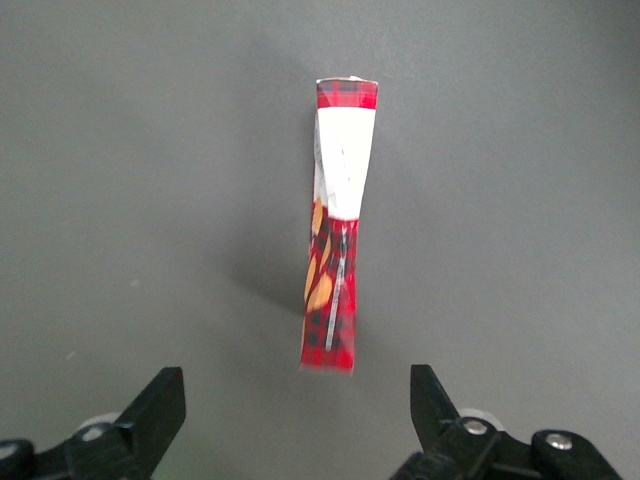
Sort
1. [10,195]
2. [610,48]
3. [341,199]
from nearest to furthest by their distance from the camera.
[341,199] → [610,48] → [10,195]

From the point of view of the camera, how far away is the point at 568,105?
34.7cm

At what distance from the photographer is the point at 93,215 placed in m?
0.38

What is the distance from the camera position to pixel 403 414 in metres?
0.41

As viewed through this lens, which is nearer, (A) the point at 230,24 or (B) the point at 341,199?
(B) the point at 341,199

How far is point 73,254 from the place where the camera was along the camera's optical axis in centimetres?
39.3

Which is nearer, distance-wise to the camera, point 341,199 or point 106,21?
point 341,199

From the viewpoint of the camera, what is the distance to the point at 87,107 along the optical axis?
363mm

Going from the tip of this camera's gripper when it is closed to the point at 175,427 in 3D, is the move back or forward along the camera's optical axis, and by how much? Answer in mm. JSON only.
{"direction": "back", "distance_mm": 25}

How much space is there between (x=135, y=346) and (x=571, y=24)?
51.6cm

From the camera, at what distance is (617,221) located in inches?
14.41

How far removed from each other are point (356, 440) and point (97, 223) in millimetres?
354

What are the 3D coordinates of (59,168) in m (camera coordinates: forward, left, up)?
(0.375, 0.257, 0.075)

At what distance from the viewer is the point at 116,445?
0.10 meters

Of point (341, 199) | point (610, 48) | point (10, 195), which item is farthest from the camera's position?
point (10, 195)

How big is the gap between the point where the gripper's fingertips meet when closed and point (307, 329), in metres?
0.13

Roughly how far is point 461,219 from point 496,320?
11.1 cm

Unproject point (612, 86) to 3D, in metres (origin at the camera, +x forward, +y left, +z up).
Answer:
(0.343, -0.257, 0.141)

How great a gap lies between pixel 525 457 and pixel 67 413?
1.613 ft

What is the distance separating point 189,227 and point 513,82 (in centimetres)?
33.0

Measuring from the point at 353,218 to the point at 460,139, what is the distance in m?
0.16

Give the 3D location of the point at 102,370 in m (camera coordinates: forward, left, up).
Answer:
(0.418, 0.239, -0.136)

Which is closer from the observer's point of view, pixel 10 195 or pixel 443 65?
pixel 443 65

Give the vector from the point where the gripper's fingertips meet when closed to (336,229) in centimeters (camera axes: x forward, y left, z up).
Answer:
(10.4, -2.1, 6.3)

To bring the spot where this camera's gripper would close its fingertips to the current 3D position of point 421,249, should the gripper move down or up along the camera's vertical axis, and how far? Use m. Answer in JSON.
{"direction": "up", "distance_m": 0.048}

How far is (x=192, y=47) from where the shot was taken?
34.9cm

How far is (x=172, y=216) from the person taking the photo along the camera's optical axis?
1.250 feet
